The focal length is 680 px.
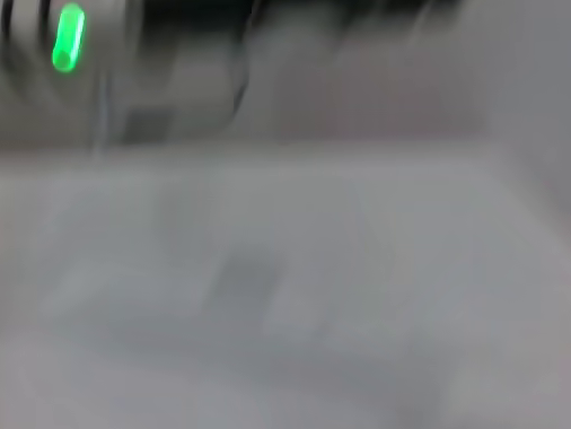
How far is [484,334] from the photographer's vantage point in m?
0.440

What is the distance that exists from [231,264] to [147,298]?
0.068 m

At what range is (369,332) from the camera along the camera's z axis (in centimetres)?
43.5

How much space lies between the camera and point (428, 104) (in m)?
0.729

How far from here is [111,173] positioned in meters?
0.599

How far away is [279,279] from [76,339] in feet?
0.460

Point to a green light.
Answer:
(68, 36)

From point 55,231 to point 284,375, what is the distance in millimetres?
221

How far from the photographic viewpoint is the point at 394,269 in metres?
0.496

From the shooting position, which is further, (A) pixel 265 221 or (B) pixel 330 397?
(A) pixel 265 221

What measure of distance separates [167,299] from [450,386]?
0.610ft

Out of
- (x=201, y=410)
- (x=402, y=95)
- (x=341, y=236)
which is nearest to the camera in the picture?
(x=201, y=410)

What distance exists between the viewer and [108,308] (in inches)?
17.37

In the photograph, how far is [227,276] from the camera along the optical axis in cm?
47.9

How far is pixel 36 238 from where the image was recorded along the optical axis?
503 millimetres

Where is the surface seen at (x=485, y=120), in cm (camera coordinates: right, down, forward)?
(20.3, -9.6, 69.6)

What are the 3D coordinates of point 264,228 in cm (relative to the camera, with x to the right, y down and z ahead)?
(-1.6, 1.1, 53.3)

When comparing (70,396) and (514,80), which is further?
(514,80)
